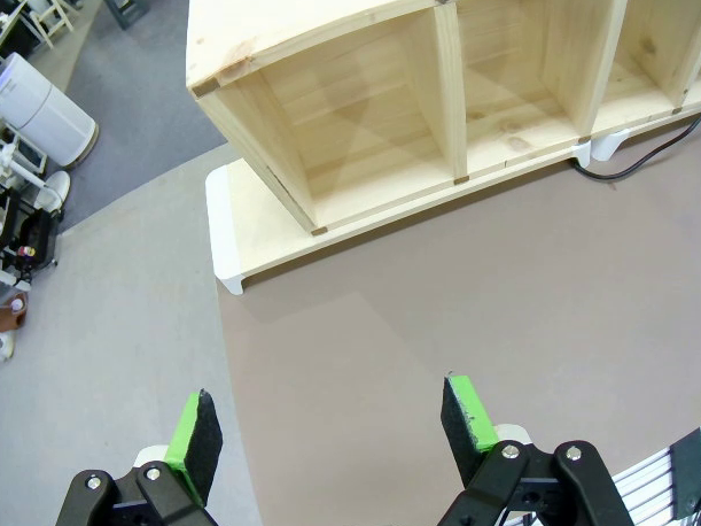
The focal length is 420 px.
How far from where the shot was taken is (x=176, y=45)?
87.95 inches

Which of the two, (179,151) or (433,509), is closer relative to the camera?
(433,509)

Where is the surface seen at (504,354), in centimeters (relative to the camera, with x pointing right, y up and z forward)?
(18.6, -11.0, 47.1)

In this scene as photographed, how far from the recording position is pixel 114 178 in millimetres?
1903

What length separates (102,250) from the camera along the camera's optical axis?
5.703 ft

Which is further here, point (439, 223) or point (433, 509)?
point (439, 223)

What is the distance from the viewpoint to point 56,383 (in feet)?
5.10

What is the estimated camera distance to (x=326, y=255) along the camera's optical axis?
579 millimetres

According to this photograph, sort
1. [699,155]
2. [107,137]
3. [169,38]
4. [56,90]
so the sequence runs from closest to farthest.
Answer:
1. [699,155]
2. [56,90]
3. [107,137]
4. [169,38]

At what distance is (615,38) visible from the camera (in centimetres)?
31.3

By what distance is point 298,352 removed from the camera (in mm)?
540

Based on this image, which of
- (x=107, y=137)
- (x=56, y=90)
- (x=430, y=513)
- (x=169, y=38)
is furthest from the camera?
(x=169, y=38)

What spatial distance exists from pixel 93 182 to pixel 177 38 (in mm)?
1097

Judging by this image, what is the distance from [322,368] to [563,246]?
353 mm

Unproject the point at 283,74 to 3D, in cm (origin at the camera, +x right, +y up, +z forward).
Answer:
(-8.6, 24.6, 49.9)

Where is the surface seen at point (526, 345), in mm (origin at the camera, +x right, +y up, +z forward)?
(213, -99, 468)

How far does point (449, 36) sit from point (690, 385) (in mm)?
496

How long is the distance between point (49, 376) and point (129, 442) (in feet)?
2.15

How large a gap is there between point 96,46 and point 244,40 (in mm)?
3542

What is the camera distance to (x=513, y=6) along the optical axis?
461 millimetres

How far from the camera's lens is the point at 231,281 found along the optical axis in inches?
22.09

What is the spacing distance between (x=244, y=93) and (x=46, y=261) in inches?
82.00

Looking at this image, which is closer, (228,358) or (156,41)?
(228,358)
